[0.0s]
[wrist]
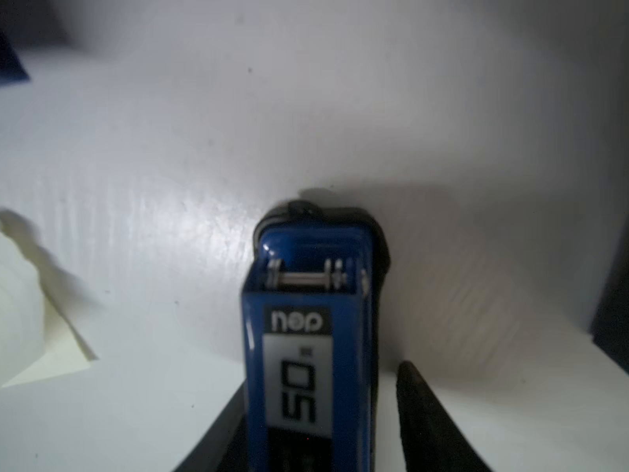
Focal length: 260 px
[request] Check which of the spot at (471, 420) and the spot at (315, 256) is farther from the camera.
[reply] the spot at (471, 420)
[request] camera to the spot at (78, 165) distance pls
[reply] 82 mm
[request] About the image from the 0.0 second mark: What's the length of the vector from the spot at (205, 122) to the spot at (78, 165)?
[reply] 42 mm
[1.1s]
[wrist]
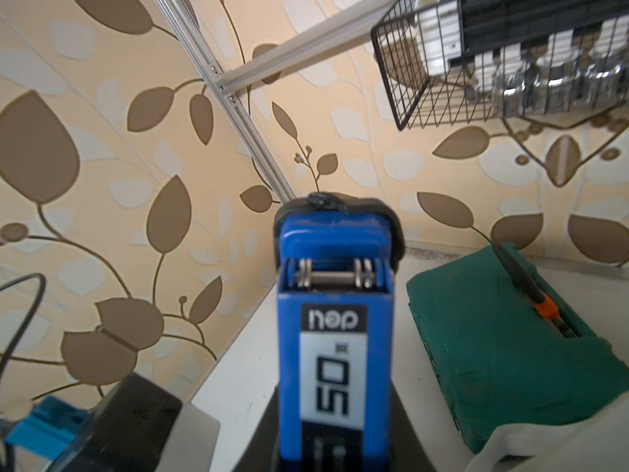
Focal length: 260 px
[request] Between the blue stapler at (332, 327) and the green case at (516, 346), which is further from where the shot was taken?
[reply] the green case
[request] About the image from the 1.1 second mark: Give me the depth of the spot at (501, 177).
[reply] 402 mm
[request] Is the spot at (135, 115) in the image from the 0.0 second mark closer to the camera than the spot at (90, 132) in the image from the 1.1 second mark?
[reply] yes
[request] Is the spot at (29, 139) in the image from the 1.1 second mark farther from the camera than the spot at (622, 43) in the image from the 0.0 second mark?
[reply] yes
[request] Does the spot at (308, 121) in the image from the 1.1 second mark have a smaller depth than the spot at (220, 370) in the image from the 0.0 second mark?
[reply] no
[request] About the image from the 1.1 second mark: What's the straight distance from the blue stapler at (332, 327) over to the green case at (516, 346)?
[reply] 383 mm
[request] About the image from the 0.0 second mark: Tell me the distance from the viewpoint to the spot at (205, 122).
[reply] 75 mm
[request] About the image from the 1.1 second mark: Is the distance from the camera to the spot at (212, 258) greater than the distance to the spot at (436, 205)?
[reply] yes
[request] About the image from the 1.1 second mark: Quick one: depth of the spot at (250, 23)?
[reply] 470 mm
